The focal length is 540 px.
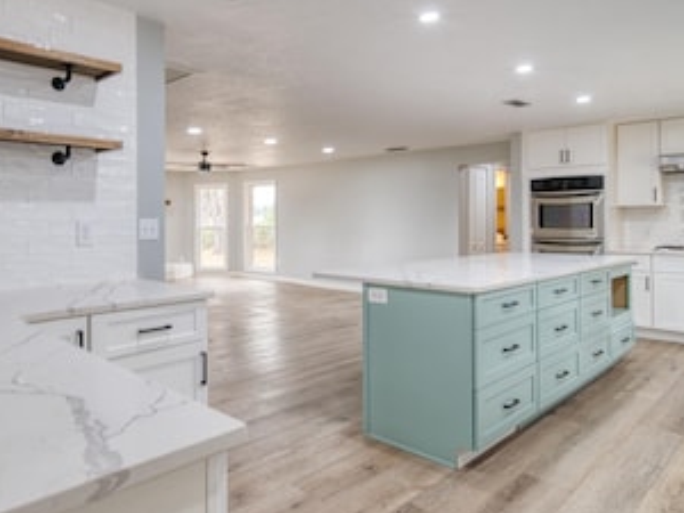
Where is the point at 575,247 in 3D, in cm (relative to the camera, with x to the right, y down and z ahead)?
(239, -15, 613)

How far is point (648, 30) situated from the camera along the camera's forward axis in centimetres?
320

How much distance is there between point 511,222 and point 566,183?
80 centimetres

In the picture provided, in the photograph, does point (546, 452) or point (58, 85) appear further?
point (546, 452)

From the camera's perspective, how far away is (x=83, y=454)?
68cm

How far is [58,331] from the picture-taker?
1.72 m

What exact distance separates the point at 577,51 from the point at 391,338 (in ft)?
7.16

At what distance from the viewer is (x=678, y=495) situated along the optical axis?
2.71m

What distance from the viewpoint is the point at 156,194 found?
2643mm

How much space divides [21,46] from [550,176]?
567 centimetres

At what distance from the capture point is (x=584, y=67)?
3.90 m

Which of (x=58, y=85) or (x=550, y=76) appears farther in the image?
(x=550, y=76)

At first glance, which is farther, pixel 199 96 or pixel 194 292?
pixel 199 96

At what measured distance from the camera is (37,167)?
2184 mm

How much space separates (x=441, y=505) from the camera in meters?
2.45

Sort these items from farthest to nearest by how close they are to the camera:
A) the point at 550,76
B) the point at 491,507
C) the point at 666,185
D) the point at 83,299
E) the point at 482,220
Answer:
the point at 482,220 > the point at 666,185 > the point at 550,76 > the point at 491,507 > the point at 83,299

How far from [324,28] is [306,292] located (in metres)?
6.20

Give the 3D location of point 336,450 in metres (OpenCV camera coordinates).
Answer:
(-0.07, 0.99, 2.92)

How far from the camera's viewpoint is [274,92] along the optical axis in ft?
14.2

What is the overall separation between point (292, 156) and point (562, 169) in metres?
4.03

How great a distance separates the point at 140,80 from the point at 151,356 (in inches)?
56.9

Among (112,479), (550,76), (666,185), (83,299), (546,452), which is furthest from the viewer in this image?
(666,185)

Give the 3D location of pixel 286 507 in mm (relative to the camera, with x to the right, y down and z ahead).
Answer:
(-263, 1037, 2347)
